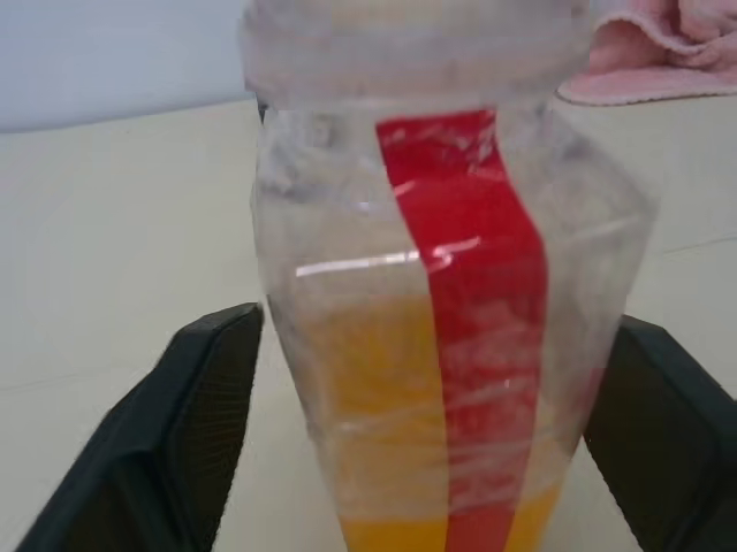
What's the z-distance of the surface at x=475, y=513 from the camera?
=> About 7.2 centimetres
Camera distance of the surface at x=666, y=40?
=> About 42.9 centimetres
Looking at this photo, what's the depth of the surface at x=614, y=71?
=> About 44.7 centimetres
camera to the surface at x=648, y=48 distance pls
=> About 44.4 centimetres
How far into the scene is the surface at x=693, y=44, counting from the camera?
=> About 43.7 centimetres
